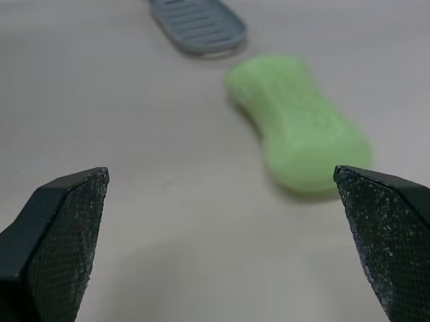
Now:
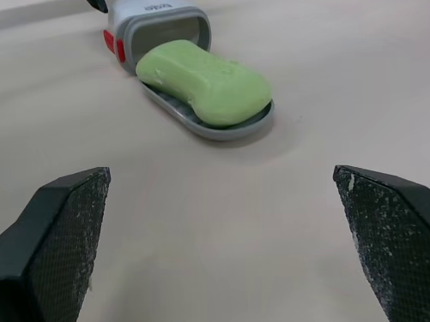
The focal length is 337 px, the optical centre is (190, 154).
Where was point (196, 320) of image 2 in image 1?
[140, 170]
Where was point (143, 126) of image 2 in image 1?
[142, 40]
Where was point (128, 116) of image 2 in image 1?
[132, 32]
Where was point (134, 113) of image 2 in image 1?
[137, 30]
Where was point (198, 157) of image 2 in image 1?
[180, 69]
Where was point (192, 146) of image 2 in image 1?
[178, 60]
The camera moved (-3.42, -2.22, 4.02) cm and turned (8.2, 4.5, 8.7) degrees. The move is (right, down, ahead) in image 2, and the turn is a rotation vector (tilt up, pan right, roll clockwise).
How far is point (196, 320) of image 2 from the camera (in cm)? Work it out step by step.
Same point in image 1: (140, 170)
Lens distortion: small
Corrected for the turn = (140, 170) rotated by (-8.2, -4.5, -8.7) degrees = (118, 229)
Shift in y = 229 - 320 = -91 px
Pixels from centre = 229 - 154 = 75 px
Depth = (focal length · move down - pixels from centre · move ahead) / shift = (337 · (-2.22) - 75 · 4.02) / (-91) = (-748.14 - 301.5) / (-91) = -1049.64 / (-91) = 11.5 cm
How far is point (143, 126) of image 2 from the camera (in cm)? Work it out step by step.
Same point in image 1: (142, 40)
Lens distortion: small
Corrected for the turn = (142, 40) rotated by (-8.2, -4.5, -8.7) degrees = (104, 100)
Shift in x = 104 - 143 = -39 px
Pixels from centre = 104 - 190 = -86 px
Depth = (focal length · move right - pixels from centre · move ahead) / shift = (337 · (-3.42) - (-86) · 4.02) / (-39) = (-1152.54 - (-345.72)) / (-39) = -806.82 / (-39) = 20.7 cm
